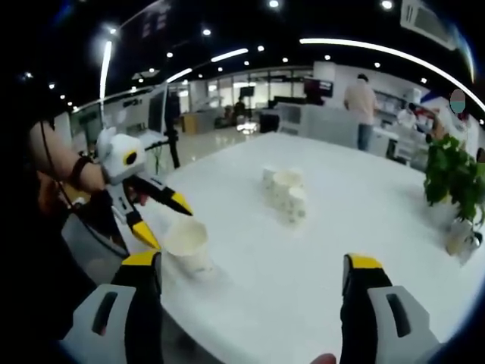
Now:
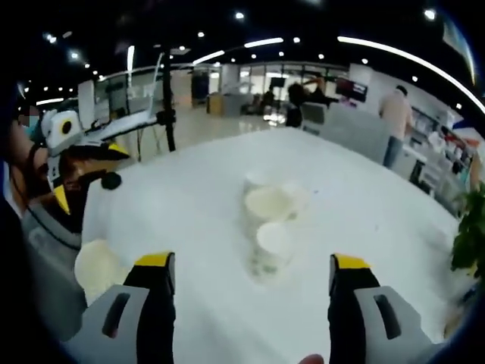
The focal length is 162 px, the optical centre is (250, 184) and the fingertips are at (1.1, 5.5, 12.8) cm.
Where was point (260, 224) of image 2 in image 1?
[287, 188]
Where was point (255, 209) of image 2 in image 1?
[280, 182]
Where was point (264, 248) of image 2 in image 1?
[296, 197]
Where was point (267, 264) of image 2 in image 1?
[300, 209]
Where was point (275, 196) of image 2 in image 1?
[287, 174]
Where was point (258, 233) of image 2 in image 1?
[290, 191]
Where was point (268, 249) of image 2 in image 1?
[299, 197]
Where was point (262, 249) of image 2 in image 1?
[295, 199]
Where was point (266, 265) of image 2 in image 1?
[299, 210]
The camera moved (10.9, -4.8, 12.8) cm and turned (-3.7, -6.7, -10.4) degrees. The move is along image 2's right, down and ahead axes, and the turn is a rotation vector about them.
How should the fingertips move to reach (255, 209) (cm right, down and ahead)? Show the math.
Match in image 1: (280, 182)
Lens distortion: small
Corrected for the turn = (280, 182) rotated by (3.7, 6.7, 10.4) degrees = (301, 179)
Shift in x = 301 - 255 = 46 px
Pixels from centre = 301 - 250 = 51 px
Depth = (focal length * move right - pixels from centre * move ahead) / shift = (162 * 10.9 - 51 * 12.8) / 46 = (1765.8 - 652.8) / 46 = 1113 / 46 = 24.2 cm
Right of the camera: about 0.6 cm
Down from the camera: about 3.8 cm
From the fingertips = (right, down, depth) - fingertips = (0.6, 3.8, 24.2) - (1.1, 5.5, 12.8) = (-0.5, -1.7, 11.4) cm
Between the fingers? no
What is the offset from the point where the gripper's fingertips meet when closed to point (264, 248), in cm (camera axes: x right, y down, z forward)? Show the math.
Match in image 1: (296, 197)
Lens distortion: small
Corrected for the turn = (296, 197) rotated by (3.7, 6.7, 10.4) degrees = (315, 197)
Shift in x = 315 - 264 = 51 px
Pixels from centre = 315 - 250 = 65 px
Depth = (focal length * move right - pixels from centre * move ahead) / shift = (162 * 10.9 - 65 * 12.8) / 51 = (1765.8 - 832) / 51 = 933.8 / 51 = 18.3 cm
Right of the camera: about 1.6 cm
Down from the camera: about 7.7 cm
From the fingertips = (right, down, depth) - fingertips = (1.6, 7.7, 18.3) - (1.1, 5.5, 12.8) = (0.5, 2.2, 5.5) cm
Between the fingers? no
